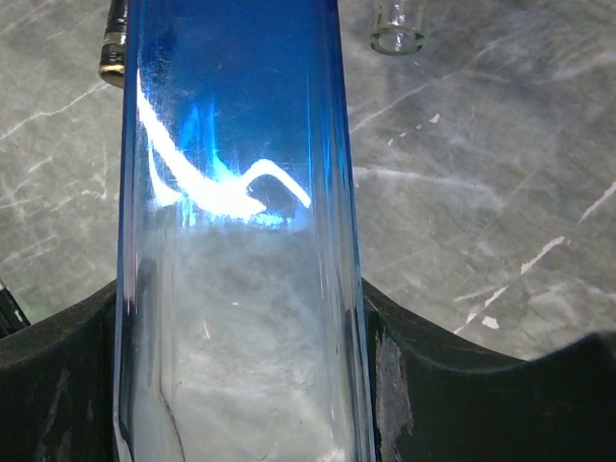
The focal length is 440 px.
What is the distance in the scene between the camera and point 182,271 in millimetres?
103

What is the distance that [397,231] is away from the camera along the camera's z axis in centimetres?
28.5

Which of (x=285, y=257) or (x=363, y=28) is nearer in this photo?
(x=285, y=257)

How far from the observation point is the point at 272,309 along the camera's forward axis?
10.3 centimetres

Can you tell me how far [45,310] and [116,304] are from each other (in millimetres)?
285

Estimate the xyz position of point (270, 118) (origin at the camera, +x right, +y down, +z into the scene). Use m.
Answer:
(-0.010, -0.029, 0.113)

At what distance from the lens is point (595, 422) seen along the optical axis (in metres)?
0.04

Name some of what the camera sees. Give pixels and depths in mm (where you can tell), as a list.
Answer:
- small dark cap (116, 36)
- bottle (235, 187): 107 mm

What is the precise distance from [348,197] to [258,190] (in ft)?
0.08

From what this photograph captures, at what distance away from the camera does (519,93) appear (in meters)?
0.28

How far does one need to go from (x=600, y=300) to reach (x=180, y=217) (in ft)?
0.82

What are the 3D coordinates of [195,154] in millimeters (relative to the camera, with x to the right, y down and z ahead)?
(-29, -19, 108)

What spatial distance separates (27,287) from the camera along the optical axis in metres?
0.34

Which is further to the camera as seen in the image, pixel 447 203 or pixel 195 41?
pixel 447 203

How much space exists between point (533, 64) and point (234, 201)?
0.25 metres

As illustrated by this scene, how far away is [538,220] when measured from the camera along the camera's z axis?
269mm

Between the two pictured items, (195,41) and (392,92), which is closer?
(195,41)

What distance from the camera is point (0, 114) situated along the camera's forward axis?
367mm
